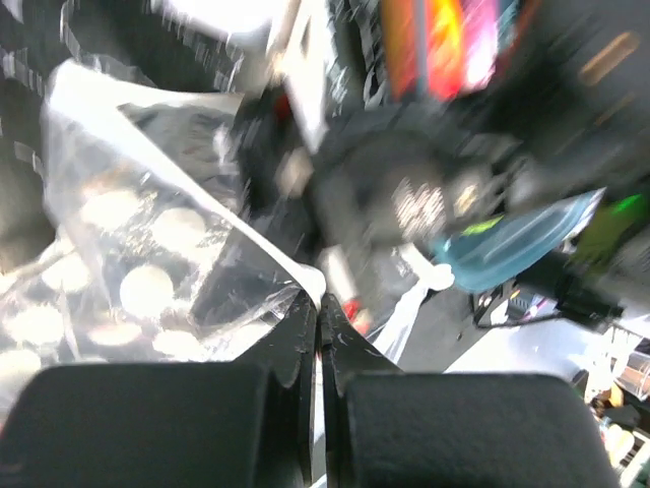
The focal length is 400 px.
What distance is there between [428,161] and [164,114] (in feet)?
0.537

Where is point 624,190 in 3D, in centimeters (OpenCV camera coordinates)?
(11.4, -2.2, 14.9)

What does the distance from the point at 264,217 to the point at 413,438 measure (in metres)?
0.125

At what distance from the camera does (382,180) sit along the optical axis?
0.147 metres

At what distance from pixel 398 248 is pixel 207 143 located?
0.456 feet

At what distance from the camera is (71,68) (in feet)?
0.675

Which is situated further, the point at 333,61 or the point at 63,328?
the point at 333,61

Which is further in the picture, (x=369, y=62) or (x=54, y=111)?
(x=369, y=62)

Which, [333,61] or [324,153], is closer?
[324,153]

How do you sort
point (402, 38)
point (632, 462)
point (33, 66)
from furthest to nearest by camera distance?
point (632, 462) → point (402, 38) → point (33, 66)

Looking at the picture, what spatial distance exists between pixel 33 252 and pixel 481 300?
0.452 metres

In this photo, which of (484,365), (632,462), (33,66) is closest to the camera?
(33,66)

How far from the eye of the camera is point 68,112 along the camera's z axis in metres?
0.203

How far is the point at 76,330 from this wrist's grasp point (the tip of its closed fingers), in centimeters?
14.8

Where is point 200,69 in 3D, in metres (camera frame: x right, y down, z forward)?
(-0.077, -0.109, 0.242)

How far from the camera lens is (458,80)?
30.1cm

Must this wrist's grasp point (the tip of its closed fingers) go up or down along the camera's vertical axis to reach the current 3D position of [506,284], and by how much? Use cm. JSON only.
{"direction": "down", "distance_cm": 2.7}

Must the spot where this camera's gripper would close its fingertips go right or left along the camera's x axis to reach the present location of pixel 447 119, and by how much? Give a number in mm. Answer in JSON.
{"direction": "right", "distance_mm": 49}

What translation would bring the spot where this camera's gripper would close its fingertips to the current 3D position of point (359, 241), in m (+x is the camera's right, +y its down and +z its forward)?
(0.014, -0.022, 0.000)

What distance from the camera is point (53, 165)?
209 millimetres

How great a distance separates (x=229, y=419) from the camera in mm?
32

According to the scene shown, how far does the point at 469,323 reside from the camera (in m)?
0.496

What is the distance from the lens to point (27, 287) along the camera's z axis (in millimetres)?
205

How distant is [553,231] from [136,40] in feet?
1.270

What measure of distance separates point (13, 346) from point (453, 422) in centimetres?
24.9

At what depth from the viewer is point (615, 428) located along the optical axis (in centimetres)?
311.4

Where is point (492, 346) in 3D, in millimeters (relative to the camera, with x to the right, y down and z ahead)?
(231, 137, 551)
